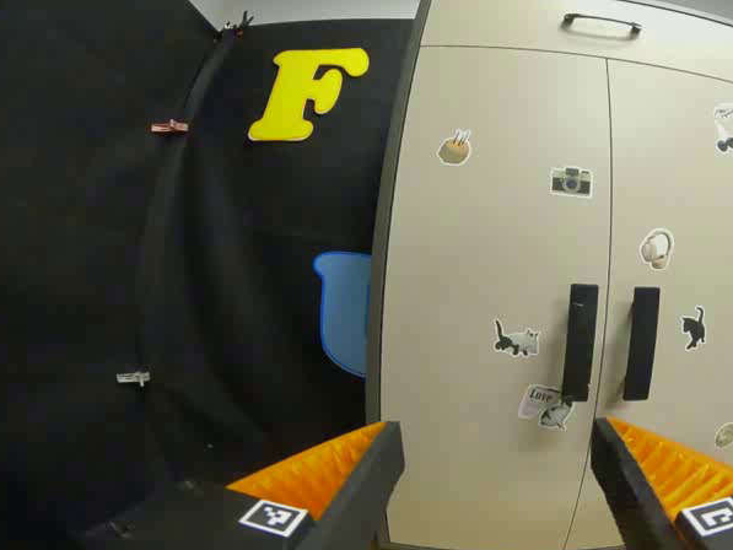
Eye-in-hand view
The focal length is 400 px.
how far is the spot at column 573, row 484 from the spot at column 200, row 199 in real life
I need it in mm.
999

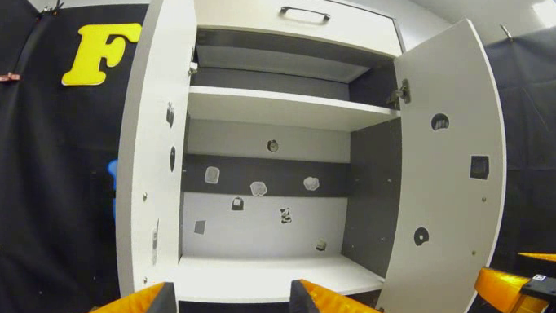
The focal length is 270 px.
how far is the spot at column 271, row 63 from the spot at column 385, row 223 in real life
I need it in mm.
569

